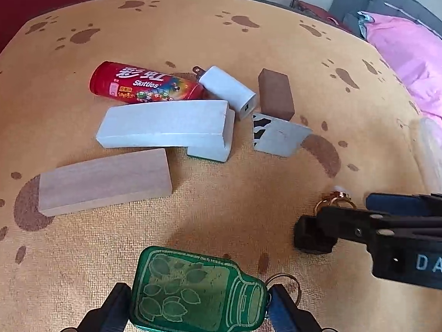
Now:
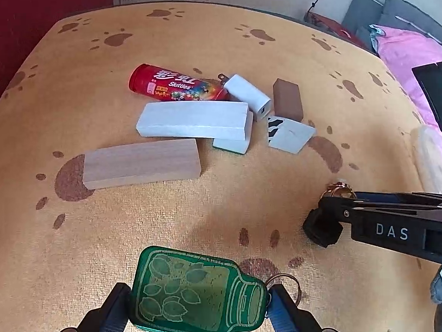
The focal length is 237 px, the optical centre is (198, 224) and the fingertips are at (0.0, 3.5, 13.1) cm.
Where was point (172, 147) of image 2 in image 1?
[138, 160]
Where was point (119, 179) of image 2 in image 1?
[78, 204]
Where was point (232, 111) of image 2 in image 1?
[208, 112]
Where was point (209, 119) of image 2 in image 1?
[181, 122]
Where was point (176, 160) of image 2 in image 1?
[143, 176]
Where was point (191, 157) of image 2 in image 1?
[160, 172]
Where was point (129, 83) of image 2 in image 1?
[90, 85]
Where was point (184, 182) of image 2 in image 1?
[153, 202]
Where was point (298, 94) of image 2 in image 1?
[287, 86]
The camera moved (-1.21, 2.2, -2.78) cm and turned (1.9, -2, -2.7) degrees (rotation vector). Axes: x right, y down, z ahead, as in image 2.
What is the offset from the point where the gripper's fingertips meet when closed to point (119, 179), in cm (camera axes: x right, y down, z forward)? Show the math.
Same point in image 1: (78, 204)
Lens distortion: too large to triangulate
Estimated depth ≈ 16.6 cm
Right of the camera ≈ -5.8 cm
Down from the camera ≈ -3.4 cm
Offset = (right, down, depth) - fingertips = (-5.8, -3.4, 16.6) - (0.0, 3.5, 13.1) = (-5.8, -6.9, 3.5) cm
Would the fingertips close on that exact spot? no
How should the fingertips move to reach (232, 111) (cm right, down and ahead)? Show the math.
Same point in image 1: (208, 112)
Lens distortion: too large to triangulate
Estimated depth ≈ 16.4 cm
Right of the camera ≈ 2.6 cm
Down from the camera ≈ -8.5 cm
Offset = (right, down, depth) - fingertips = (2.6, -8.5, 16.4) - (0.0, 3.5, 13.1) = (2.6, -12.0, 3.3) cm
Would the fingertips close on that exact spot? no
